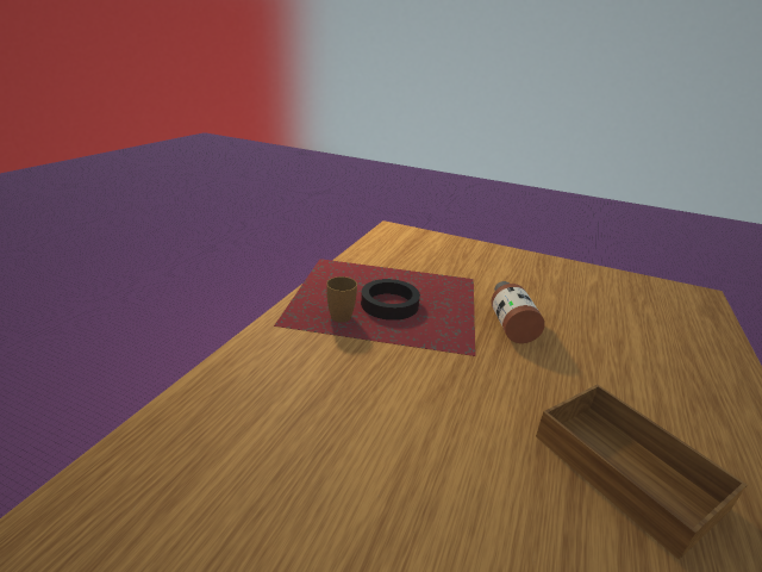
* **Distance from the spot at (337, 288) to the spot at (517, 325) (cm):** 29 centimetres
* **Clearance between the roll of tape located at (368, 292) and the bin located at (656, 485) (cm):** 29 centimetres
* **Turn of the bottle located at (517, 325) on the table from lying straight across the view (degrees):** 87°
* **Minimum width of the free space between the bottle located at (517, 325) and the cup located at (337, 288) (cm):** 23 centimetres
